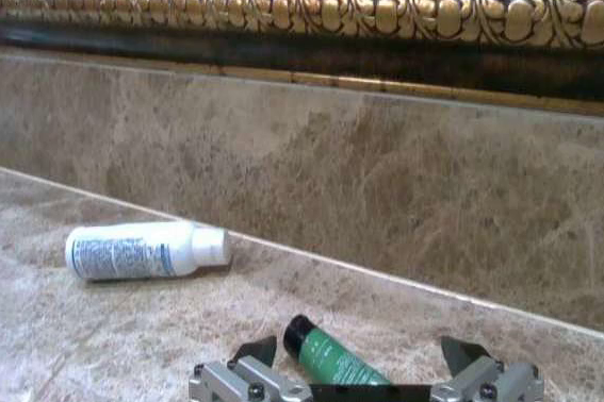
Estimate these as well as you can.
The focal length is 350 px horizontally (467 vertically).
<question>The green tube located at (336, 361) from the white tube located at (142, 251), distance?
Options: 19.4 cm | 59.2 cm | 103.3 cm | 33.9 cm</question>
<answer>19.4 cm</answer>
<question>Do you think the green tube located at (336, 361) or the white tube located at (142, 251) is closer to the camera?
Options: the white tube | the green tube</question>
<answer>the green tube</answer>
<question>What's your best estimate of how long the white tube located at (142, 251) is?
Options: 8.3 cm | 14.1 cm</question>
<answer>14.1 cm</answer>
